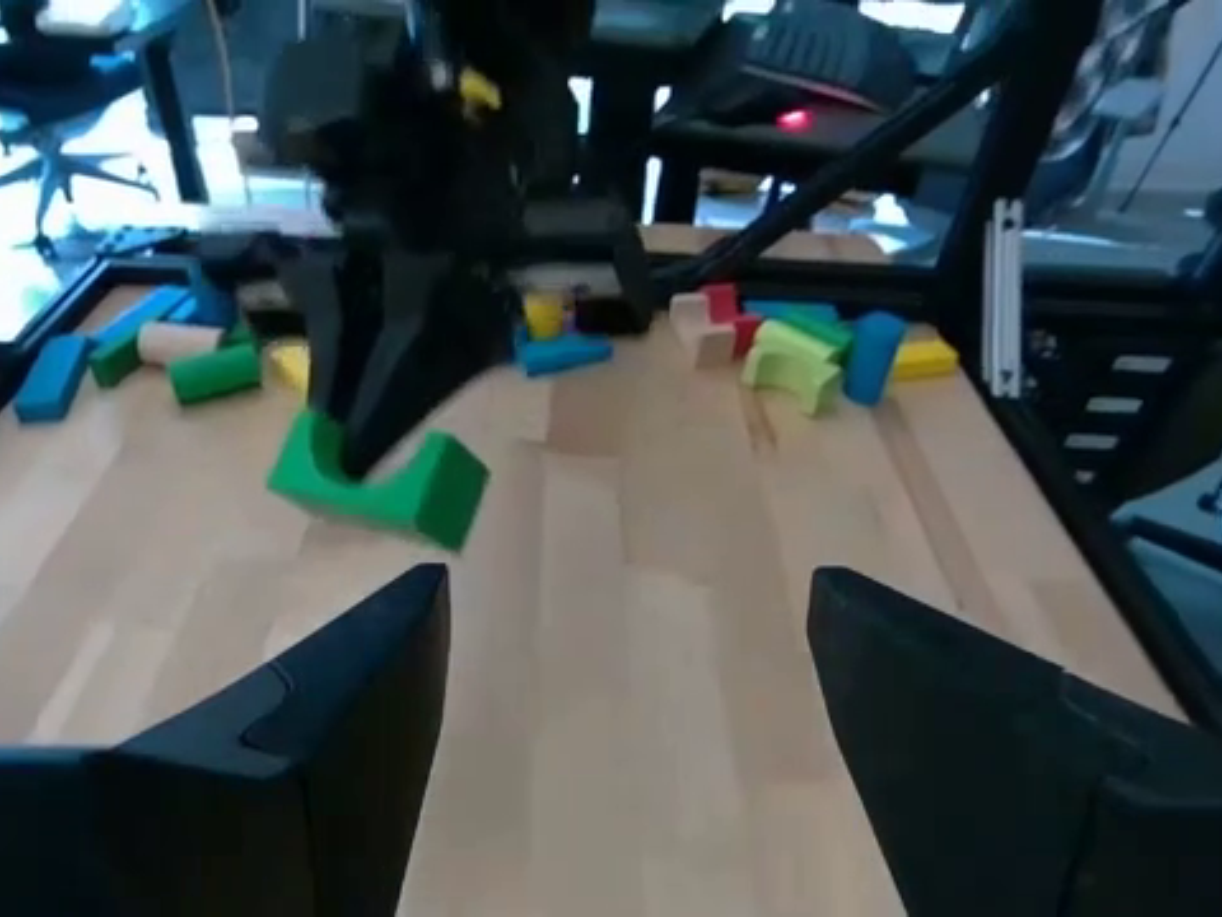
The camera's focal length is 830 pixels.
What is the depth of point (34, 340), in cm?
60.6
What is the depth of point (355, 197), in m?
0.29
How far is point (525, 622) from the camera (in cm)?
43.7
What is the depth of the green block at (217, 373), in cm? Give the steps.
Real span ≈ 6.1 cm
Opposite edges: (171, 385), (260, 363)
Span in pixels = √((260 - 171)² + (385 - 363)²) = 92 px
Distance from the camera = focal length · real span / span in pixels = 830 · 6.1 / 92 = 55.0 cm
